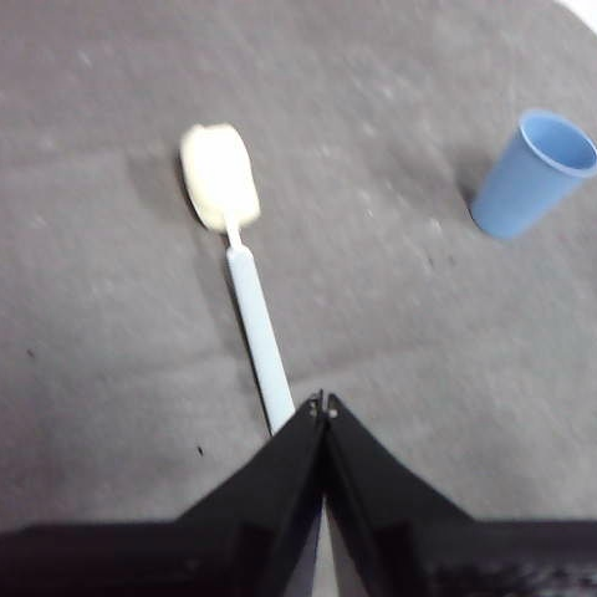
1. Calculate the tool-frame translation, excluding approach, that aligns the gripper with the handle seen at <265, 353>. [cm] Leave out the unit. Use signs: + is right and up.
[-4.0, -10.3]
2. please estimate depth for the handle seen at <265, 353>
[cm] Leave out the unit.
39.7
